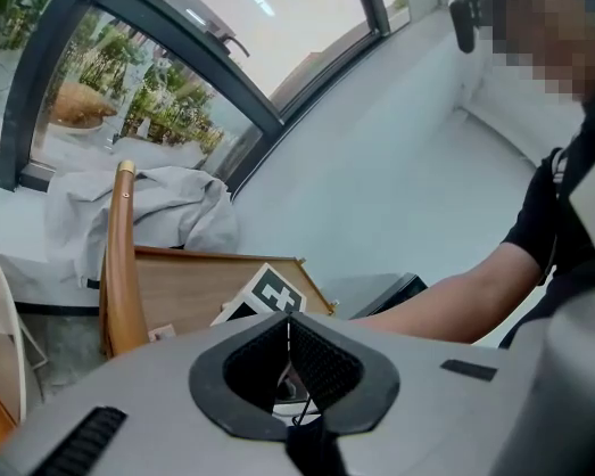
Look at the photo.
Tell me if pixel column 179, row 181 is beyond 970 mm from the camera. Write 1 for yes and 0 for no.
0
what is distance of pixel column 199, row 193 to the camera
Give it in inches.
23.1 in
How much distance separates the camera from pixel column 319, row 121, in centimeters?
65.8 cm
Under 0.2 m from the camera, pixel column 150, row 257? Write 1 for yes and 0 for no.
0
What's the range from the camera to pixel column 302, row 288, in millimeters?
637 mm
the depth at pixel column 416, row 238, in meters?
1.278 m
